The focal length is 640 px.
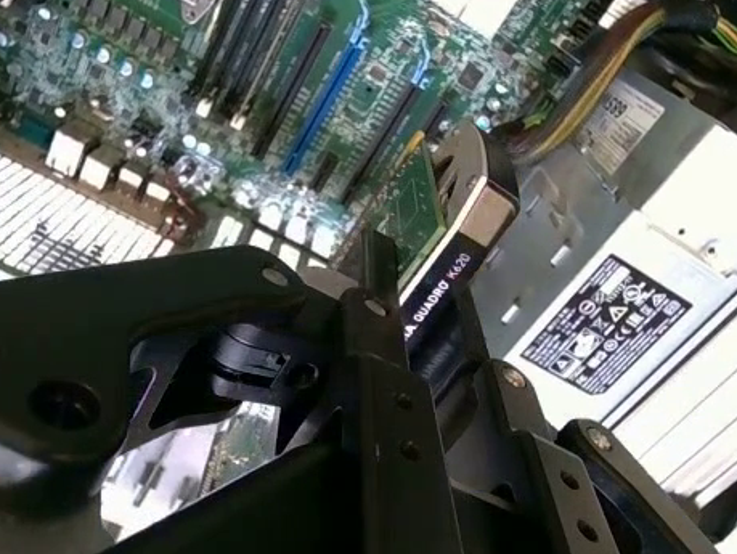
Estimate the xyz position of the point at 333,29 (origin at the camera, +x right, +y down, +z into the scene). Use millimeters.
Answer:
(-20, -140, 368)

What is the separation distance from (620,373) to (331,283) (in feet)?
0.734

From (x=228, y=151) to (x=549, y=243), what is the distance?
206 millimetres

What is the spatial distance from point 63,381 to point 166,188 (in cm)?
35.4

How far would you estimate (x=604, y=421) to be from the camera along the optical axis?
0.315 metres

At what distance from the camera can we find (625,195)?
0.278 meters

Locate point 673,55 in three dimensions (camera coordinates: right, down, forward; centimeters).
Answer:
(16.6, -12.1, 34.7)

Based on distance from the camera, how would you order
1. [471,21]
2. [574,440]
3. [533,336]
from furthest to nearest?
[471,21] > [533,336] > [574,440]

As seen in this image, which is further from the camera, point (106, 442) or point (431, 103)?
point (431, 103)

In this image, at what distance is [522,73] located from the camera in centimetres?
37.8

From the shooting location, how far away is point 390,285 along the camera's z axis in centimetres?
12.8

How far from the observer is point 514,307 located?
314 millimetres

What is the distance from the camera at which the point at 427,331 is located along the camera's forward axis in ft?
0.460

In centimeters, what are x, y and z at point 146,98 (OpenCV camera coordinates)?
(-13.3, -10.7, 38.8)

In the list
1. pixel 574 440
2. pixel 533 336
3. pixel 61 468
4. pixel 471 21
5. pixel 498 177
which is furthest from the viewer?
pixel 471 21

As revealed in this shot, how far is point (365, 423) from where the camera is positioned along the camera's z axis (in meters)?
0.084

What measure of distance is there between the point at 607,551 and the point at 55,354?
0.072 meters

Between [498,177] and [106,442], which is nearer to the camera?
[106,442]

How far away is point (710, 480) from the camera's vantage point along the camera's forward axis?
1.871 ft

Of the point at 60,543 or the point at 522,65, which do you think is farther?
the point at 522,65

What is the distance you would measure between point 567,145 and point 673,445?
336 mm

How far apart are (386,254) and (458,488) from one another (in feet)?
0.203

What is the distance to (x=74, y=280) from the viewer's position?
86mm
